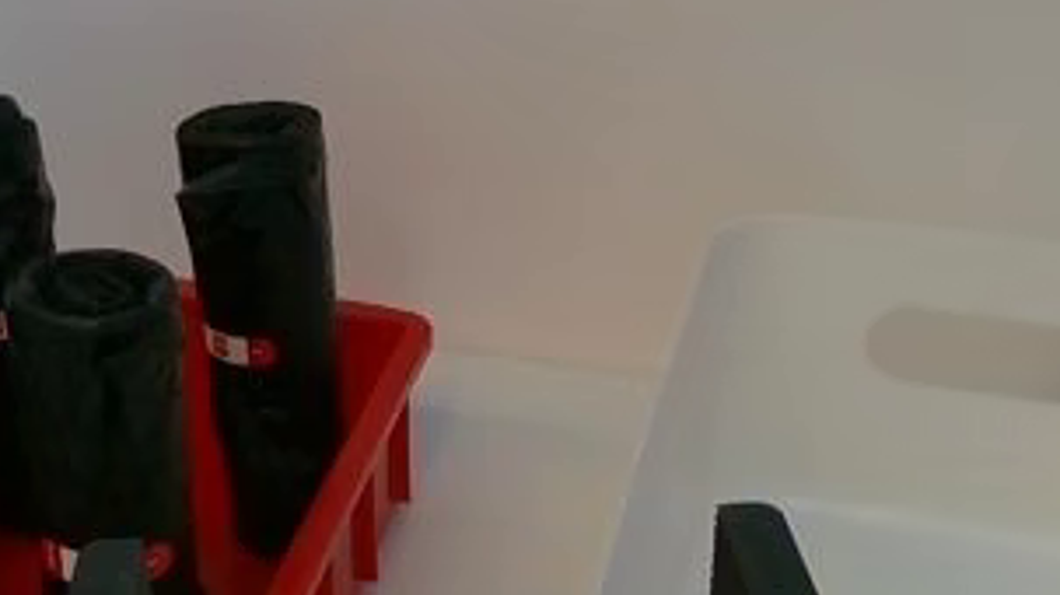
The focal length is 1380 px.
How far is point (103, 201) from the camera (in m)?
0.653
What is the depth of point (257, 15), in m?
0.591
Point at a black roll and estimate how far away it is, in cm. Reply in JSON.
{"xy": [253, 159], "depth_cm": 42.7}
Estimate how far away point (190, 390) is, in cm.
53.7
